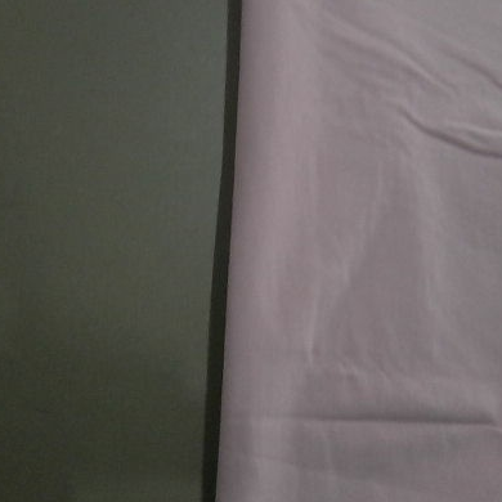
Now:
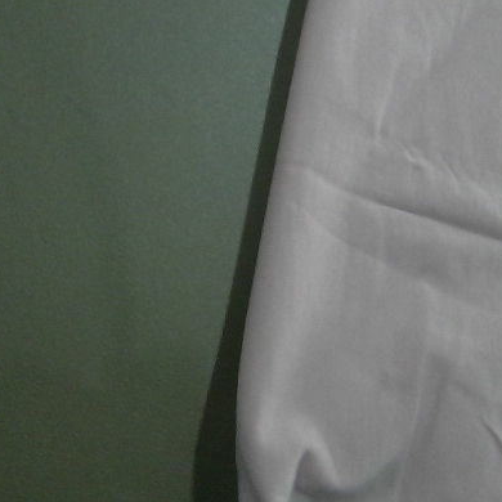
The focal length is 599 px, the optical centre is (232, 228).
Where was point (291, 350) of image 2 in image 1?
out of view
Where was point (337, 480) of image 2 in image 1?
out of view
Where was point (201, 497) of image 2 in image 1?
out of view
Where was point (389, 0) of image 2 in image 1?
[303, 232]
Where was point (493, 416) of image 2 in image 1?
out of view
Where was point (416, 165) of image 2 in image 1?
[349, 376]
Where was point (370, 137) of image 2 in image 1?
[304, 363]
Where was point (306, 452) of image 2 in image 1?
out of view
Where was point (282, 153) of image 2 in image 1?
[228, 401]
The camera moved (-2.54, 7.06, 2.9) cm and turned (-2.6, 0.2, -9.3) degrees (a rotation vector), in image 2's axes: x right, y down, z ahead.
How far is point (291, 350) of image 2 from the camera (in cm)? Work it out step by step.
Same point in image 1: out of view, so can't triangulate
Depth ~ 16.5 cm
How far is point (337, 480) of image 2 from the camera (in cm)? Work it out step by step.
Same point in image 1: out of view, so can't triangulate
Depth ~ 16.5 cm
